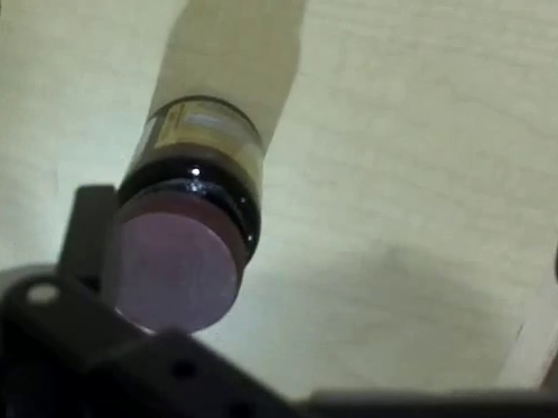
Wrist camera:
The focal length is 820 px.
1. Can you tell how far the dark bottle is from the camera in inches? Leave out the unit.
8.6
